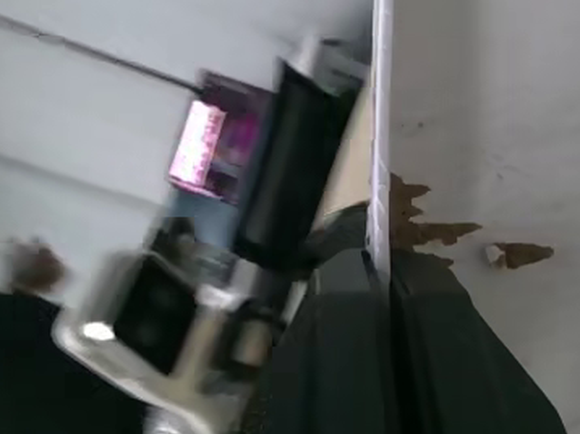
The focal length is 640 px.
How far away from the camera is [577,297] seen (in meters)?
0.110

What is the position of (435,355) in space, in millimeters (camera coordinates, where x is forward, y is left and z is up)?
(68, -16, -15)

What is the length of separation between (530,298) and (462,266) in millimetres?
13

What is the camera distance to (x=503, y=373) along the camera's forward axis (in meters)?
0.067

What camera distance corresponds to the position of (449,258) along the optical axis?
0.109m

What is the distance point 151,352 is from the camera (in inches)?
10.01

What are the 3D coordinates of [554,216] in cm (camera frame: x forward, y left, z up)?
(11.3, -4.8, 0.0)

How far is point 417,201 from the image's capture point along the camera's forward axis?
0.109m

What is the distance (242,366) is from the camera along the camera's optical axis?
0.837 feet

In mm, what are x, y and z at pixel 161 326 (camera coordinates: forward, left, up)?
(258, 51, -44)

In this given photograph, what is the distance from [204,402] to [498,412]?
0.216 meters

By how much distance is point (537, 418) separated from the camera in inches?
2.52

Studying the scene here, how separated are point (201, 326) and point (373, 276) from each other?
0.192 meters

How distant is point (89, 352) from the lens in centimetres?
24.0

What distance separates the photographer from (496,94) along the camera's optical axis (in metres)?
0.116
